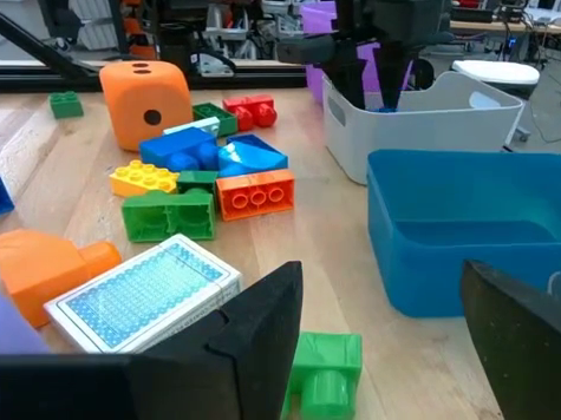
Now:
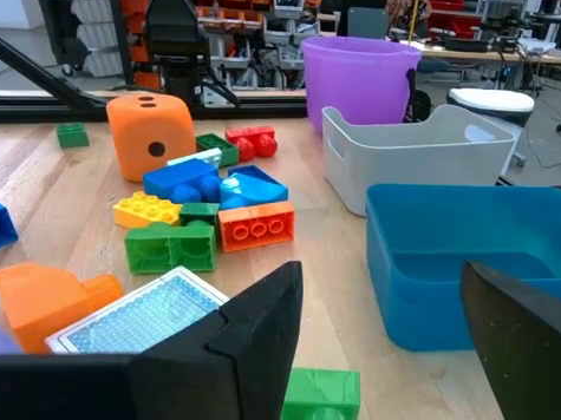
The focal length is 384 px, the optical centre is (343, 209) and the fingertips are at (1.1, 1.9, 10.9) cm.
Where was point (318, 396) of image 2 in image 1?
[319, 359]
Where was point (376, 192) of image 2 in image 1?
[377, 158]
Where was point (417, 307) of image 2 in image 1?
[420, 272]
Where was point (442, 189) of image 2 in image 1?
[445, 155]
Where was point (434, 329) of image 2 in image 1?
[436, 295]
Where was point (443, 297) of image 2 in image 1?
[447, 263]
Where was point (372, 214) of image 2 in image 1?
[374, 180]
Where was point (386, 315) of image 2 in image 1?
[388, 282]
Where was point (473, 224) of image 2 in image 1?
[476, 192]
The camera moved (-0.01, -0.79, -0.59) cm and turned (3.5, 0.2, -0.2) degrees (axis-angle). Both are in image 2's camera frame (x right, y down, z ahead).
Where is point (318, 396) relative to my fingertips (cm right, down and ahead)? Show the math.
Match in image 1: (319, 359)
Lens distortion: small
With the camera's turn undone = (319, 359) rotated by (-3.5, -0.2, 0.2) degrees = (316, 387)
Shift in y = 387 − 396 = -9 px, too small to triangulate
Estimated depth ≈ 19.0 cm
Right of the camera = (x − centre x) × depth / focal length = (318 − 343) × 19.0 / 384 = -1.2 cm
Down from the camera = (y − centre y) × depth / focal length = (396 − 209) × 19.0 / 384 = 9.3 cm
From the fingertips = (right, down, depth) − fingertips = (-1.2, 9.3, 19.0) − (1.1, 1.9, 10.9) = (-2.3, 7.4, 8.1) cm
Between the fingers? no
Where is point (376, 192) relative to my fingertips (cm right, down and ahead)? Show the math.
Match in image 1: (377, 158)
Lens distortion: small
With the camera's turn undone = (377, 158) rotated by (-3.5, -0.2, 0.2) degrees = (376, 182)
Shift in y = 182 − 192 = -10 px
Pixels from centre = 182 − 209 = -27 px
Depth = (focal length × move down − pixels from centre × move ahead) / shift = (384 × (-0.79) − (-27) × (-0.59)) / (-10) = (-303.36 − 15.93) / (-10) = -319.29 / (-10) = 31.9 cm
Right of the camera = (x − centre x) × depth / focal length = (376 − 343) × 31.9 / 384 = 2.7 cm
Down from the camera = (y − centre y) × depth / focal length = (192 − 209) × 31.9 / 384 = -1.4 cm
From the fingertips = (right, down, depth) − fingertips = (2.7, -1.4, 31.9) − (1.1, 1.9, 10.9) = (1.6, -3.3, 21.0) cm
Between the fingers? no
